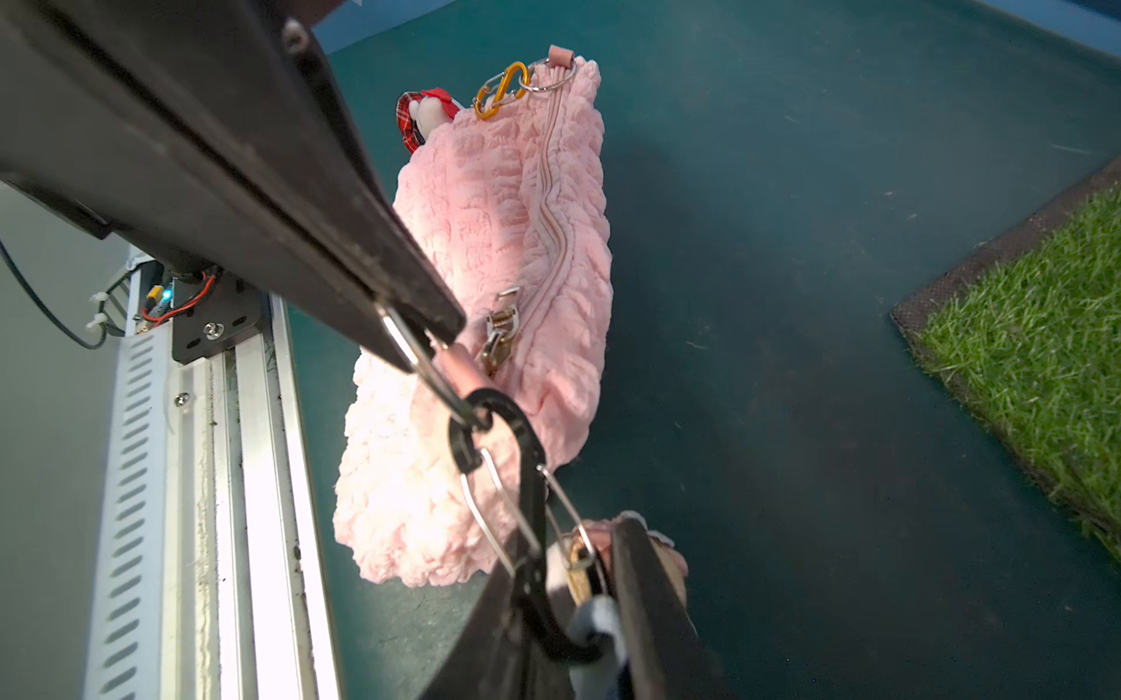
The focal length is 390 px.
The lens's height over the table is 24.5 centimeters.
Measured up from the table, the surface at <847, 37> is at 0.0 centimeters.
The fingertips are 13.8 centimeters off the table.
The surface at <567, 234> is 11.2 centimeters above the table.
